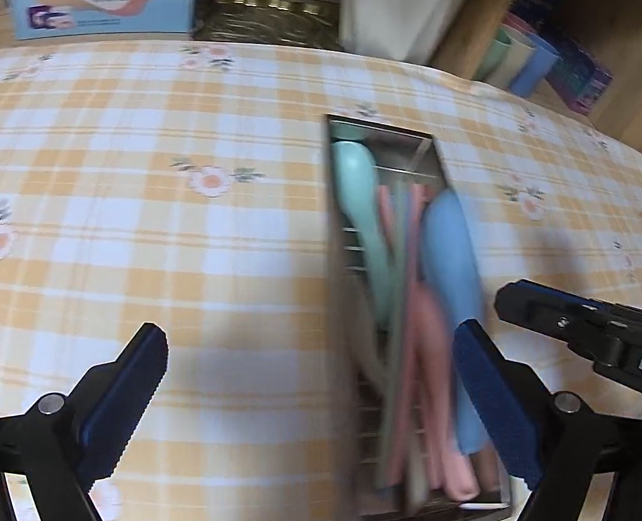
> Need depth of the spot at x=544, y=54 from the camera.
The distance between the lens and the spot at x=544, y=54 is 0.473 meters.
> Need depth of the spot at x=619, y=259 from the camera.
The distance between the lens and the spot at x=619, y=259 is 0.363 meters.
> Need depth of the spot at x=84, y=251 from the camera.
The distance between the lens and the spot at x=84, y=251 is 0.217 meters.
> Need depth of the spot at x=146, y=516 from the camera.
The distance between the lens and the spot at x=146, y=516 is 0.152 meters.
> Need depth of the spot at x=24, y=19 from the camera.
The distance between the lens and the spot at x=24, y=19 is 0.327 meters.
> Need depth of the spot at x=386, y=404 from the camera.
The distance between the lens and the spot at x=386, y=404 is 0.194 meters.
